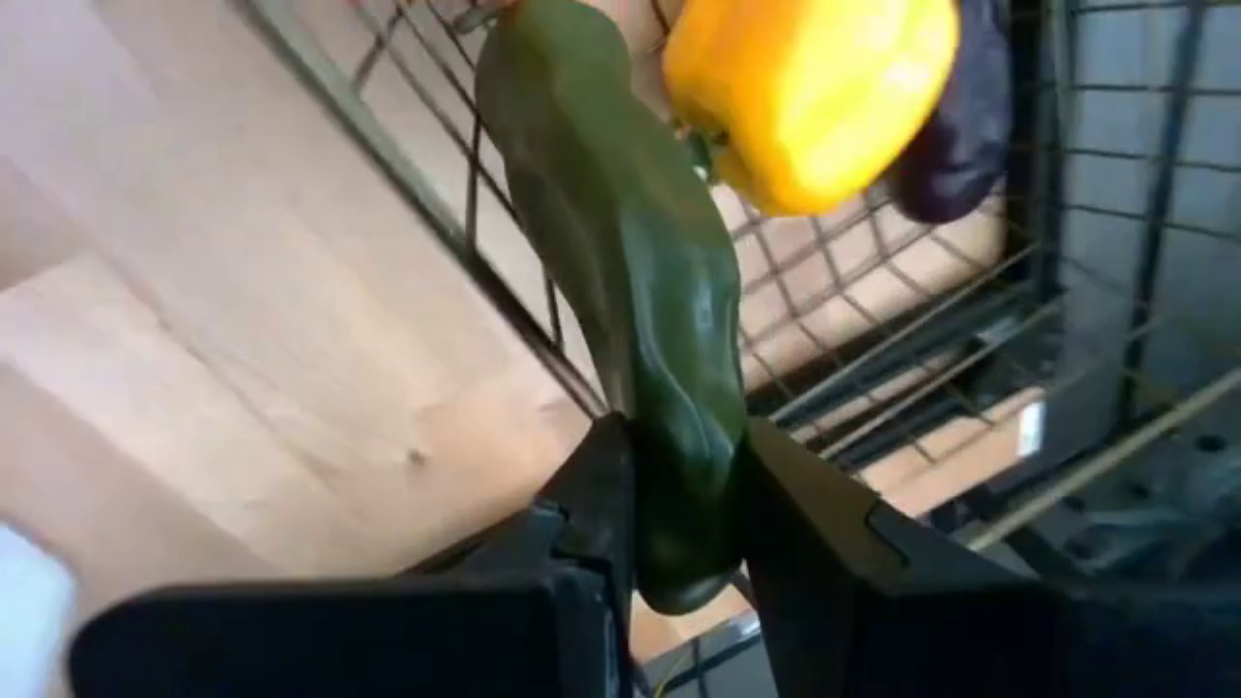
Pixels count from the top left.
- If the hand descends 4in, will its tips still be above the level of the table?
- Yep
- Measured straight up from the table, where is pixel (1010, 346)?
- Approximately 0.8in
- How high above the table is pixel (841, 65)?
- Approximately 2.7in
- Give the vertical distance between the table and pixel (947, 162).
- Approximately 1.6in
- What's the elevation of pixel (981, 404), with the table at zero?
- Approximately 0.7in
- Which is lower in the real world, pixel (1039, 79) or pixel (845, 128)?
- Pixel (1039, 79)
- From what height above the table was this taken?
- Approximately 9.0in
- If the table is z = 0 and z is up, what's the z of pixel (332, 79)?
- Approximately 0.0in
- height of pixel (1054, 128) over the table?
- Approximately 0.8in
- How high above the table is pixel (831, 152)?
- Approximately 2.8in
